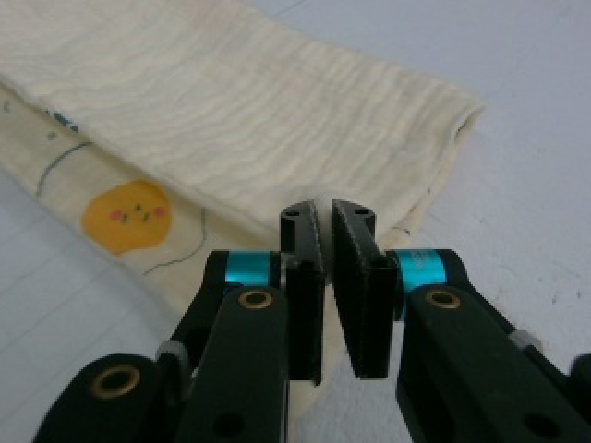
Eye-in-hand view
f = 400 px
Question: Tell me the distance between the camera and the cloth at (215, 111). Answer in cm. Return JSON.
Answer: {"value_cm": 18.8}

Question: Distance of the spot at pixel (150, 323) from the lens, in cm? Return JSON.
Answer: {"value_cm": 13.4}

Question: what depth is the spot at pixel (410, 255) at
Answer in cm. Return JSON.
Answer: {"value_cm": 8.3}

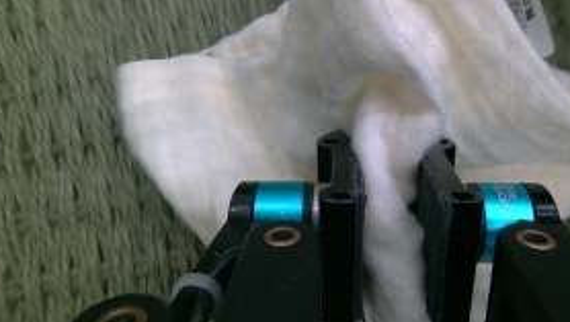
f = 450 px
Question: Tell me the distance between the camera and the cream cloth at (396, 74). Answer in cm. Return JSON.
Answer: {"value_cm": 9.7}

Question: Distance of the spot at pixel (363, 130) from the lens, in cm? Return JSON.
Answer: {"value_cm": 9.8}

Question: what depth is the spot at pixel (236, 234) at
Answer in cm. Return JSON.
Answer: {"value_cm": 8.0}

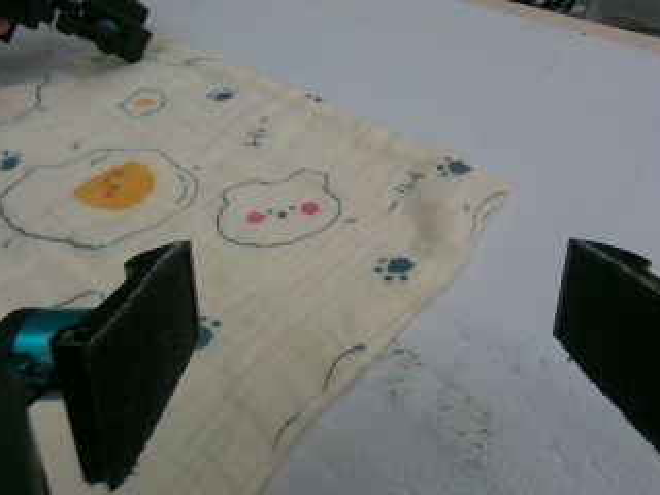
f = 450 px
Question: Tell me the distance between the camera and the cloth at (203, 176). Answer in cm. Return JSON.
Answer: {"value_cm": 22.3}

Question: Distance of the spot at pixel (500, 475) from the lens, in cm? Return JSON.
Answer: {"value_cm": 13.2}

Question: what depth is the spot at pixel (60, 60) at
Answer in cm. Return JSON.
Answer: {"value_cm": 30.8}

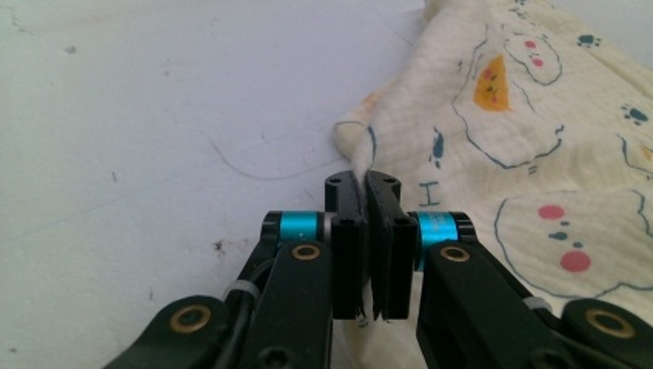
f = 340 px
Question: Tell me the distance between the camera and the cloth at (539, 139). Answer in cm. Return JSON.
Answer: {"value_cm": 15.4}

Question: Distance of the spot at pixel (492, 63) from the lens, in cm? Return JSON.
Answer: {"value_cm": 17.5}

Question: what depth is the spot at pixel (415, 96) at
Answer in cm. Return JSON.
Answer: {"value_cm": 14.7}

